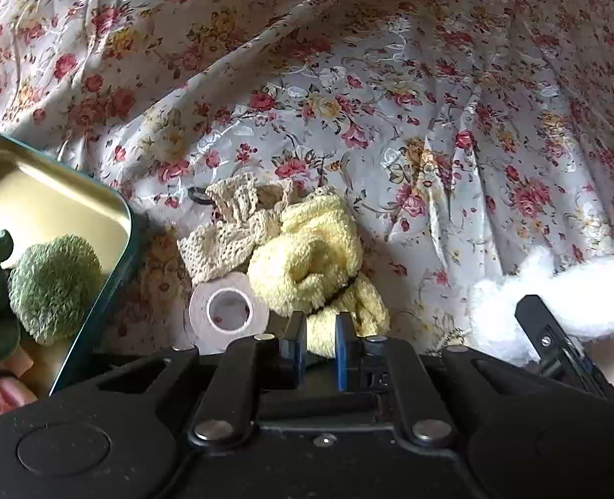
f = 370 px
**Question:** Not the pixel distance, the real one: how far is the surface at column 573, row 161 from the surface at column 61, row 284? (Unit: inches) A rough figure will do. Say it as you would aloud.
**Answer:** Eighteen inches

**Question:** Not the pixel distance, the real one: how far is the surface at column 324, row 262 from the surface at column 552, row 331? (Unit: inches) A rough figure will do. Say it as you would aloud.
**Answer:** Five inches

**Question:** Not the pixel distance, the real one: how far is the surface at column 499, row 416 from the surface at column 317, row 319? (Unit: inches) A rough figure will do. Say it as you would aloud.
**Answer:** Six inches

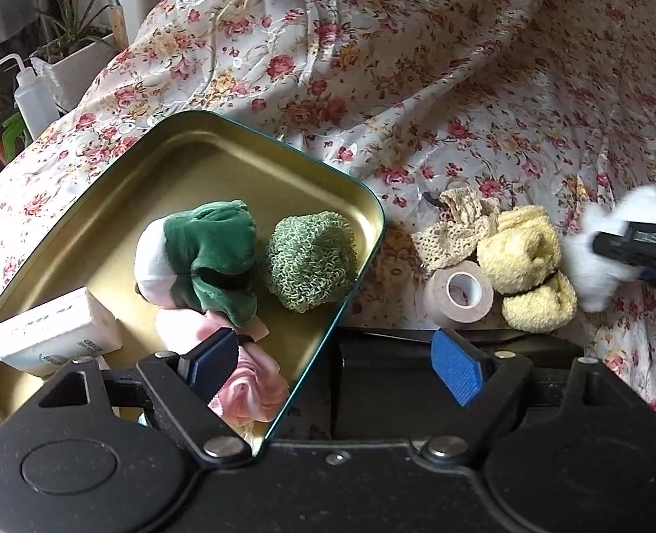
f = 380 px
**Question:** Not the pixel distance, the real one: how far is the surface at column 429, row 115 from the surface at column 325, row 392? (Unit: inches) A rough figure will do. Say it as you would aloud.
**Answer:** Eleven inches

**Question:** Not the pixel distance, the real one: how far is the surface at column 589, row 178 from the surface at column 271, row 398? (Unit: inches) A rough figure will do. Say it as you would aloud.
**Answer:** Fifteen inches

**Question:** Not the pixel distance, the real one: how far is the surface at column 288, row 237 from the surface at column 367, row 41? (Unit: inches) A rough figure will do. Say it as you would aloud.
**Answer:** Nine inches

